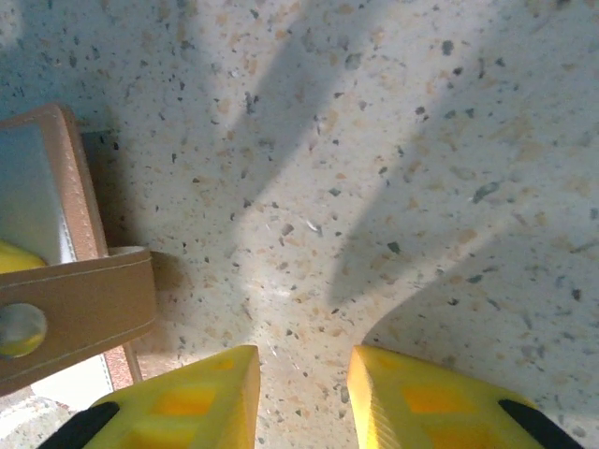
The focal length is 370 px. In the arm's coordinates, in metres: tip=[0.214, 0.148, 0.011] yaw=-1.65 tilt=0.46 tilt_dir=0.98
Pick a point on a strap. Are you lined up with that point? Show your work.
Strap: pixel (75, 309)
Where the gripper would land: (313, 354)
Gap right in the image ≈ -0.049 m
Gap up in the image ≈ 0.017 m
Image right, in the arm's axes = (cos(yaw), sin(yaw)) = (cos(-1.65), sin(-1.65)) = (-0.079, -0.997)
Image up, in the arm's axes = (-sin(yaw), cos(yaw)) = (0.997, -0.079)
Move = gap right × image right + gap up × image up = -0.049 × (-0.079, -0.997) + 0.017 × (0.997, -0.079) = (0.021, 0.048) m
Target = tip + move = (0.214, 0.148) + (0.021, 0.048) = (0.235, 0.196) m
Distance to move = √(0.021² + 0.048²) = 0.052 m
Lined up (within 0.02 m)? 0.052 ≥ 0.02, so no
